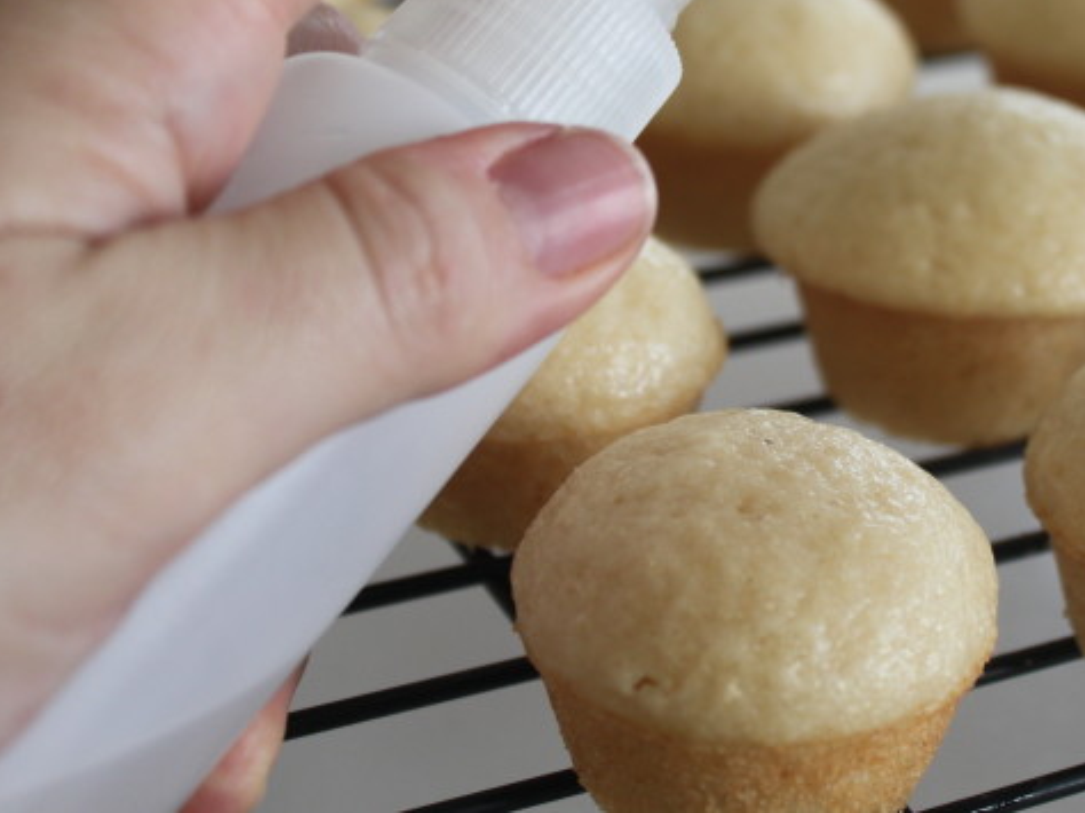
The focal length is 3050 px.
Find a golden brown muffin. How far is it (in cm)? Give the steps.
Position in the image: (754, 617)
Edges: (520, 612), (992, 621)
Apparent size = √((992 − 520)² + (621 − 612)²) = 472 px
True size ≈ 4.9 cm
Distance from the camera = focal length × true size / apparent size = 3050 × 4.9 / 472 = 31.7 cm
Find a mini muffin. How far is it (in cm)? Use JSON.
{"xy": [969, 255], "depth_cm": 40.4}
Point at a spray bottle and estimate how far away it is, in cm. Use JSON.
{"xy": [381, 470], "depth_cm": 28.7}
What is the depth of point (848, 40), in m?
0.470
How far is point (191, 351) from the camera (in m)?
0.262
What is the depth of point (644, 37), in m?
0.295
